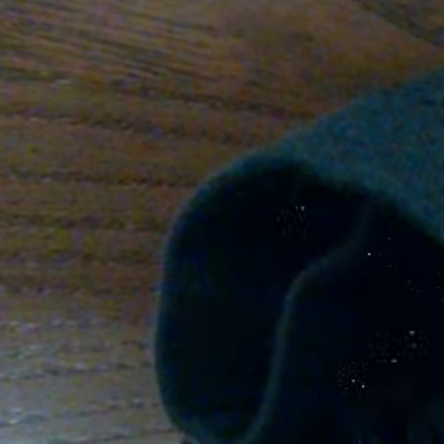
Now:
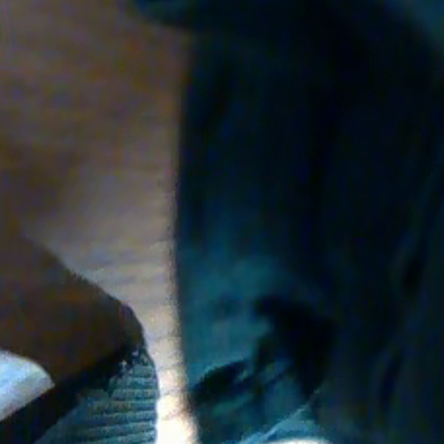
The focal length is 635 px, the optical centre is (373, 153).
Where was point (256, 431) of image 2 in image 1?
out of view
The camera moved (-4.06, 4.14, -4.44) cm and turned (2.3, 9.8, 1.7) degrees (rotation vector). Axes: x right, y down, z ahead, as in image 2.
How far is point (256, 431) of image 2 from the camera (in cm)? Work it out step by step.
Match in image 1: out of view, so can't triangulate
Depth ≈ 10.9 cm
